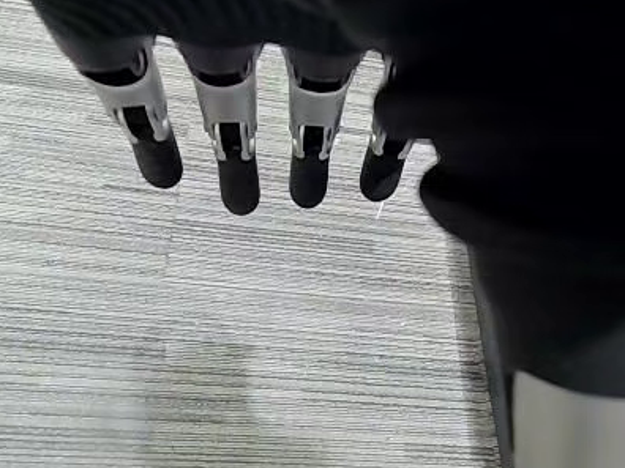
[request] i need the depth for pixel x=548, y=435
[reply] 3.3 inches
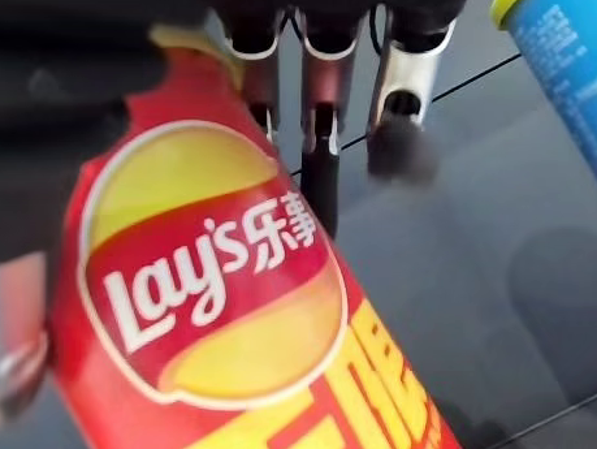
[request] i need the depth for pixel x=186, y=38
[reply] 3.7 inches
